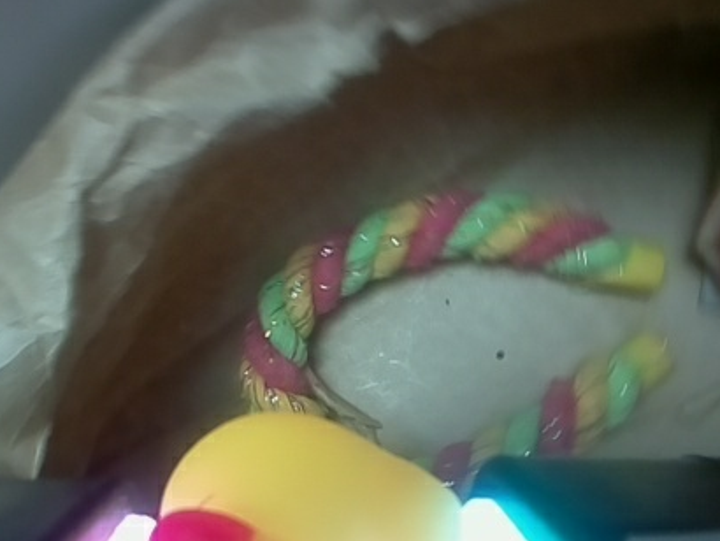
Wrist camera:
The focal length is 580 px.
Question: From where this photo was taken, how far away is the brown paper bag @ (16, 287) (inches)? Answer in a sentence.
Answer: Measured from the camera, the brown paper bag @ (16, 287) is 3.1 in away.

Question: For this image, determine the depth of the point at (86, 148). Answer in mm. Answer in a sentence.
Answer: Looking through the camera, the point at (86, 148) is about 83 mm away.

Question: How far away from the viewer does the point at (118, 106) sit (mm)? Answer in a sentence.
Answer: From the viewpoint of this photo, the point at (118, 106) is 84 mm away.

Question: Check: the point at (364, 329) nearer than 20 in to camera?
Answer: Yes.

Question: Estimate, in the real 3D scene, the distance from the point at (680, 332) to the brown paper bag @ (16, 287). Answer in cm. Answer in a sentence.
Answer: The 3D distance between the point at (680, 332) and the brown paper bag @ (16, 287) comes to 15.2 cm.

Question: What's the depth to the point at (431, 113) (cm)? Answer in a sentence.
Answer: Seen from the camera, the point at (431, 113) lies at a depth of 14.9 cm.

